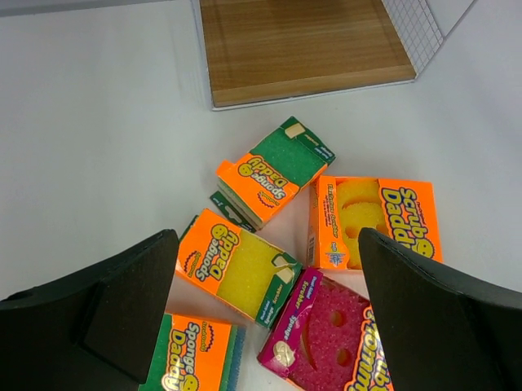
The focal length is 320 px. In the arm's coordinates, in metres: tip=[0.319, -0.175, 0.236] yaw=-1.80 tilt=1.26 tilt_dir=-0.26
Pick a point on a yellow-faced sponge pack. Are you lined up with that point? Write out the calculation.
Yellow-faced sponge pack: pixel (249, 273)
Where the gripper would land if lowered straight down: (253, 283)
Gap right in the image ≈ -0.004 m
Gap up in the image ≈ 0.009 m
Image right, in the arm's axes = (cos(yaw), sin(yaw)) = (cos(-1.80), sin(-1.80)) = (-0.227, -0.974)
Image up, in the arm's axes = (-sin(yaw), cos(yaw)) = (0.974, -0.227)
Move = gap right * image right + gap up * image up = -0.004 * (-0.227, -0.974) + 0.009 * (0.974, -0.227) = (0.010, 0.002) m
Target = tip + move = (0.319, -0.175) + (0.010, 0.002) = (0.329, -0.173) m
Length of the move = sqrt(0.010^2 + 0.002^2) = 0.010 m
Lined up (within 0.02 m)? 0.010 < 0.02, so yes
